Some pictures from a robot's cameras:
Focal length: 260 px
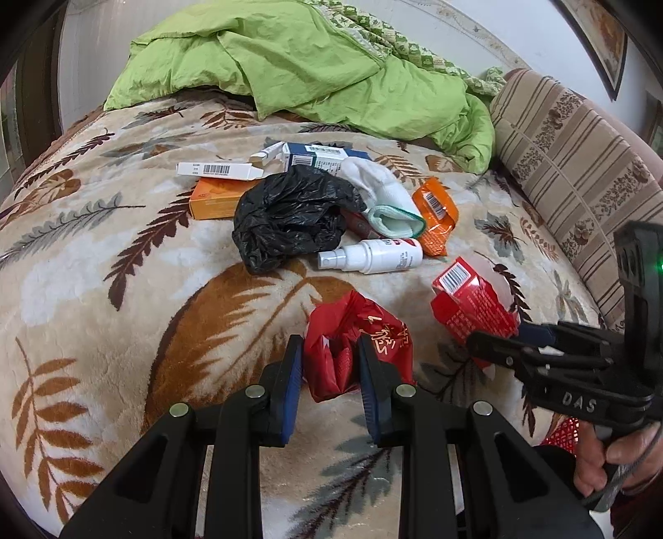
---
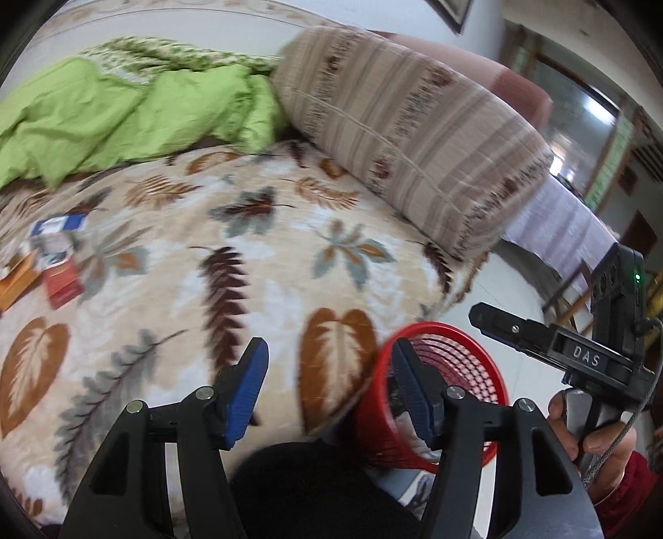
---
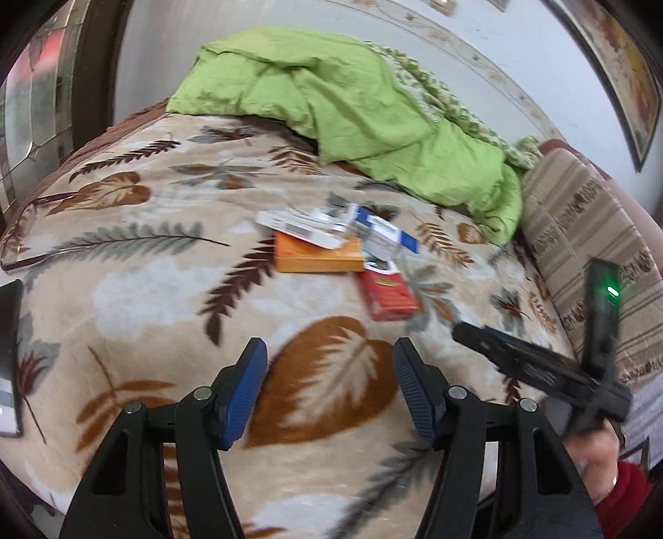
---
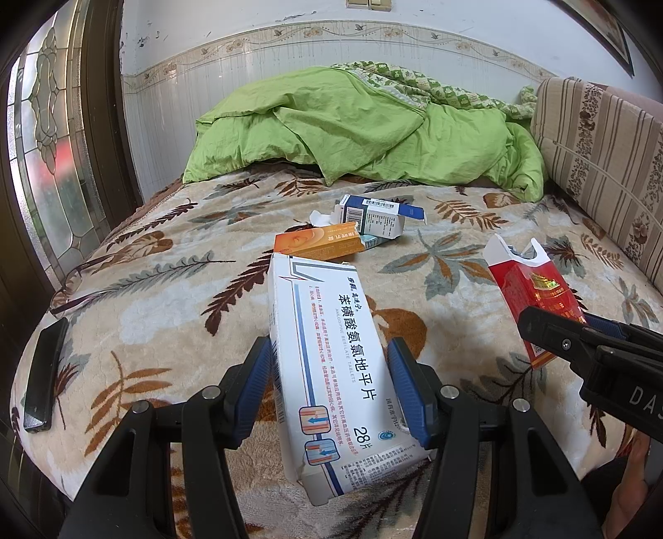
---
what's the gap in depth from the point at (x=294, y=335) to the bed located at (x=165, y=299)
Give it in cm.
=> 13.5
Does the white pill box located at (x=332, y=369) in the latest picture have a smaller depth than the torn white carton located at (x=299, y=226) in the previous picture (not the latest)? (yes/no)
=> Yes.
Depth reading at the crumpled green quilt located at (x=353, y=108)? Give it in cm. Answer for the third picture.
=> 45.9
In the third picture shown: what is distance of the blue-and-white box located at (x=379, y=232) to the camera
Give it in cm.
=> 31.9
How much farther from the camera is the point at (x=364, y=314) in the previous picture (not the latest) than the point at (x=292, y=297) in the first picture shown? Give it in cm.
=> 10.1
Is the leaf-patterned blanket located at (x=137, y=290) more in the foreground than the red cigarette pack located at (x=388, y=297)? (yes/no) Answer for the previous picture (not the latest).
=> Yes.
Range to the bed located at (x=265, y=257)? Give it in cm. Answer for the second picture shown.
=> 33.6
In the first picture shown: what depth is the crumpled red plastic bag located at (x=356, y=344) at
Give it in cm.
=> 11.2
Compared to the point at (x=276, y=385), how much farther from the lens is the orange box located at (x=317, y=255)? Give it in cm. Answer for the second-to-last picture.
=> 8.7
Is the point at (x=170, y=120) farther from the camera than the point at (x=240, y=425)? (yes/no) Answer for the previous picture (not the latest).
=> Yes.
